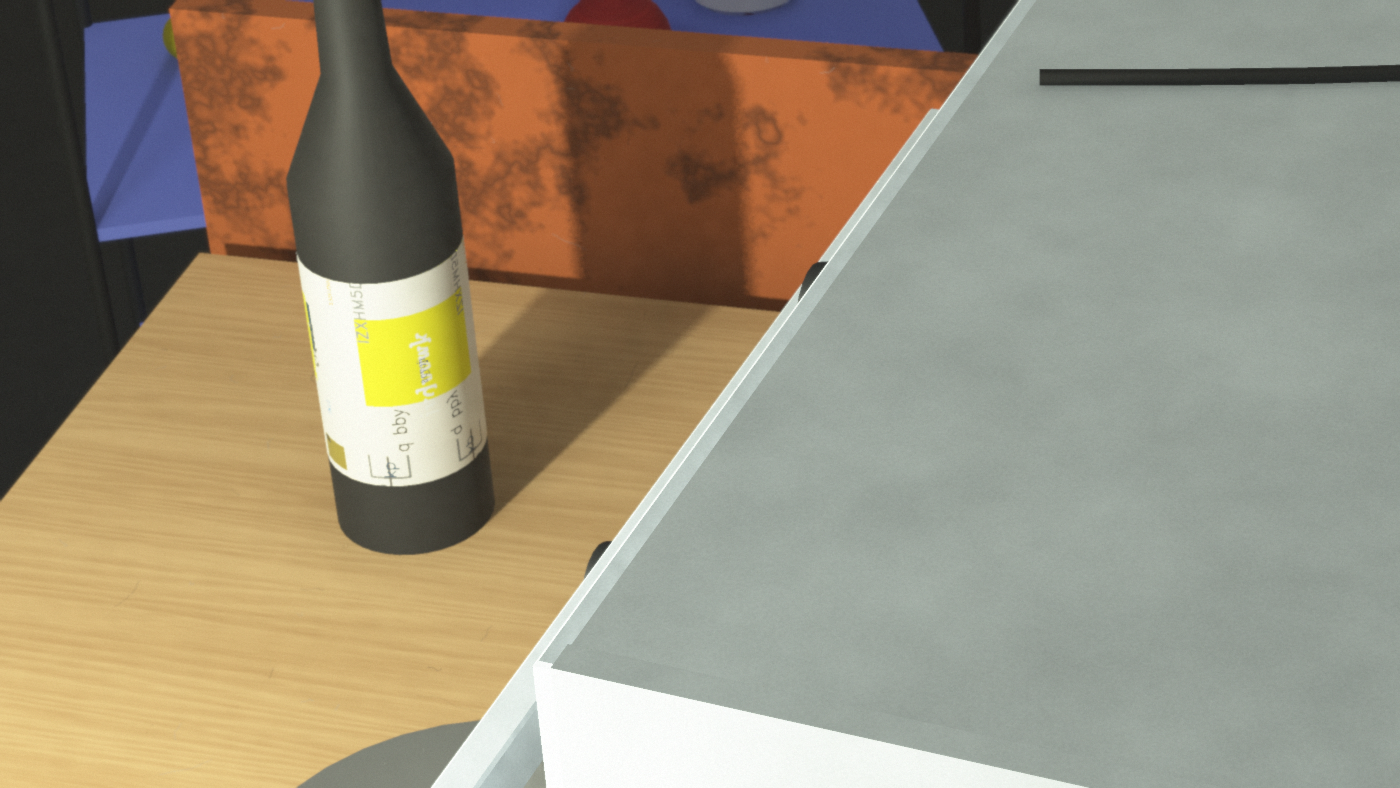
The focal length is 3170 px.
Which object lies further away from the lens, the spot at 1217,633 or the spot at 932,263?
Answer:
spot at 932,263
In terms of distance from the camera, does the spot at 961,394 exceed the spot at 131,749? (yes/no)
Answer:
no
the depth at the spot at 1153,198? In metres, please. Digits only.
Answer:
0.806
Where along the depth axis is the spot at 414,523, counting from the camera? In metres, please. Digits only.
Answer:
1.484
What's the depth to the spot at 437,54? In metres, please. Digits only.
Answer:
1.668
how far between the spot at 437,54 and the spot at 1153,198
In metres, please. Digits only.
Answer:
0.907
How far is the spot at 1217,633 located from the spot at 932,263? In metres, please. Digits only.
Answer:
0.161
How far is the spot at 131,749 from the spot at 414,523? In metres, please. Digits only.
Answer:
0.178
